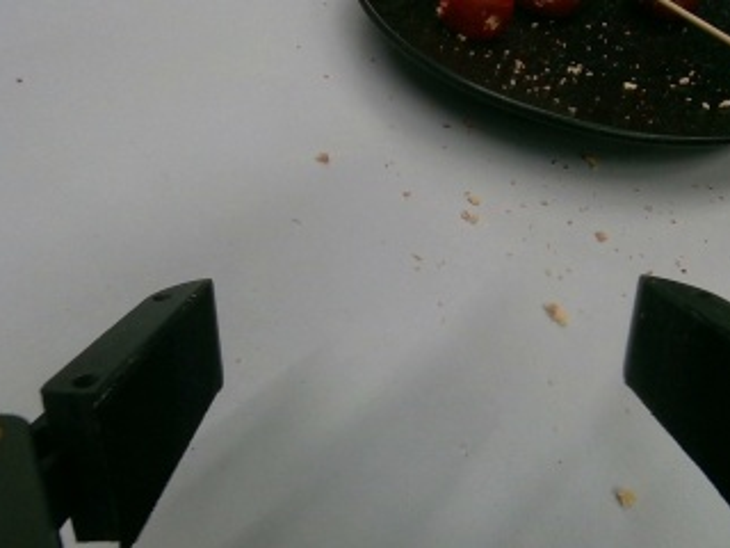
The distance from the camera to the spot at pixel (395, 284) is 146 millimetres.
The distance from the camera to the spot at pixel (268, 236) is 153 millimetres.
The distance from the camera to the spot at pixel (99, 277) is 142 millimetres.
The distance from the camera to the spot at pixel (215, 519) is 109 millimetres.
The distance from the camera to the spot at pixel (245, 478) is 114 millimetres.
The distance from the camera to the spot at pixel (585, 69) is 198 millimetres.
